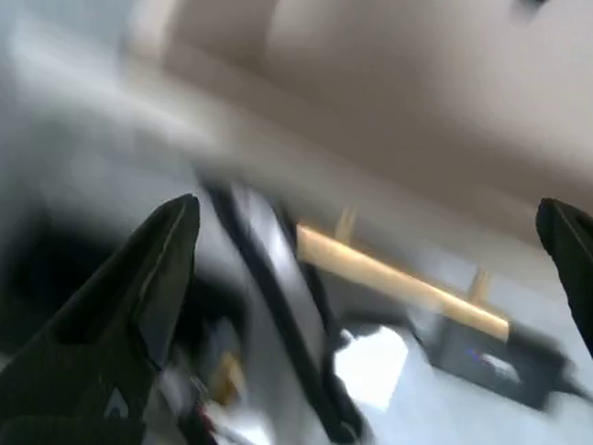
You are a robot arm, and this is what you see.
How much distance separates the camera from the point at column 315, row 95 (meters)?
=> ~0.374 meters.
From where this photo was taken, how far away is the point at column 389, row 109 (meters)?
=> ~0.368 meters.
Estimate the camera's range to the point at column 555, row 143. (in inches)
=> ~13.7 inches.
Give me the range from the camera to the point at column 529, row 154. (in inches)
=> ~13.9 inches.
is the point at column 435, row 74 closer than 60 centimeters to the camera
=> Yes.
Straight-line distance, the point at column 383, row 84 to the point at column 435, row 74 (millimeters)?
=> ~44 millimeters.
